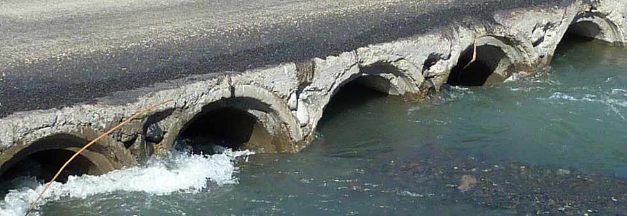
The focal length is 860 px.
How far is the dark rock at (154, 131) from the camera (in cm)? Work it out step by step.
Opposite edges: (155, 122), (155, 143)
Real size: about 29.4 cm
Size in the image = 143 - 122 = 21 px
Depth = focal length * real size / size in the image = 860 * 29.4 / 21 = 1204.0 cm
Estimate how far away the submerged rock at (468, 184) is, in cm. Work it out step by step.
Opposite edges: (460, 183), (477, 183)
Real size: about 25.0 cm
Size in the image = 477 - 460 = 17 px
Depth = focal length * real size / size in the image = 860 * 25.0 / 17 = 1264.7 cm
